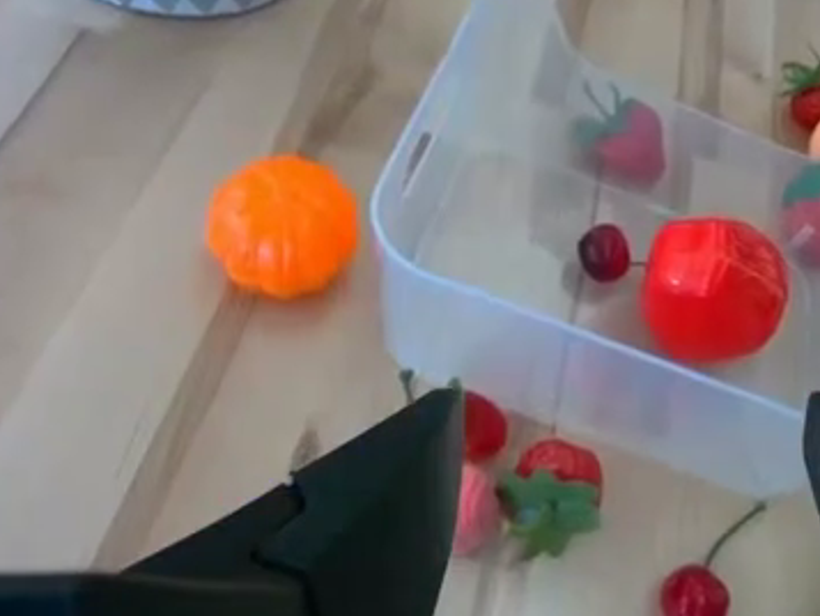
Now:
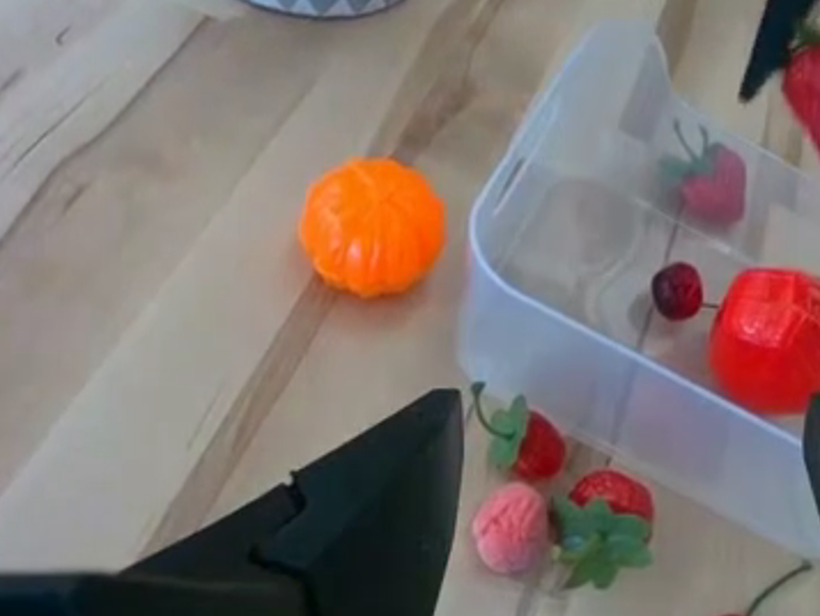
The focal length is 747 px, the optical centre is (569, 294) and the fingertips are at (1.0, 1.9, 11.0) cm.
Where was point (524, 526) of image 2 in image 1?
[473, 506]
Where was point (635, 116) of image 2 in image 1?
[544, 82]
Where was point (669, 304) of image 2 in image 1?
[598, 267]
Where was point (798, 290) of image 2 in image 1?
[722, 238]
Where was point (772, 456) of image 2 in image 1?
[718, 408]
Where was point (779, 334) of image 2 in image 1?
[707, 283]
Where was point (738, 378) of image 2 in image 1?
[672, 332]
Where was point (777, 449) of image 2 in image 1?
[723, 402]
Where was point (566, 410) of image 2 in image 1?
[504, 387]
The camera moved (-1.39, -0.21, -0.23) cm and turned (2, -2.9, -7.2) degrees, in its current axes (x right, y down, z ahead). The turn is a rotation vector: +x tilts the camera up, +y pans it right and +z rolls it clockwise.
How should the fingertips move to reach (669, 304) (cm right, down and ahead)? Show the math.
In image 1: (598, 267)
Lens distortion: small
Without the rotation = (598, 267) rotated by (-2, 2.9, 7.2) degrees = (637, 299)
Parallax in x = 637 - 669 = -32 px
Pixels from centre = 637 - 569 = 68 px
Depth = (focal length × move right - pixels from centre × move ahead) / parallax = (747 × (-1.39) - 68 × (-0.23)) / (-32) = (-1038.33 - (-15.64)) / (-32) = -1022.69 / (-32) = 32.0 cm
Right of the camera = (x - centre x) × depth / focal length = (669 - 569) × 32.0 / 747 = 4.3 cm
Down from the camera = (y - centre y) × depth / focal length = (304 - 294) × 32.0 / 747 = 0.4 cm
Offset = (right, down, depth) - fingertips = (4.3, 0.4, 32.0) - (1.0, 1.9, 11.0) = (3.3, -1.5, 21.0) cm
Between the fingers? no
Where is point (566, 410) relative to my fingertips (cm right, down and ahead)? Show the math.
In image 1: (504, 387)
Lens distortion: small
Without the rotation = (504, 387) rotated by (-2, 2.9, 7.2) degrees = (529, 407)
Parallax in x = 529 - 566 = -37 px
Pixels from centre = 529 - 569 = -40 px
Depth = (focal length × move right - pixels from centre × move ahead) / parallax = (747 × (-1.39) - (-40) × (-0.23)) / (-37) = (-1038.33 - 9.2) / (-37) = -1047.53 / (-37) = 28.3 cm
Right of the camera = (x - centre x) × depth / focal length = (566 - 569) × 28.3 / 747 = -0.1 cm
Down from the camera = (y - centre y) × depth / focal length = (410 - 294) × 28.3 / 747 = 4.4 cm
Offset = (right, down, depth) - fingertips = (-0.1, 4.4, 28.3) - (1.0, 1.9, 11.0) = (-1.1, 2.5, 17.3) cm
Between the fingers? no
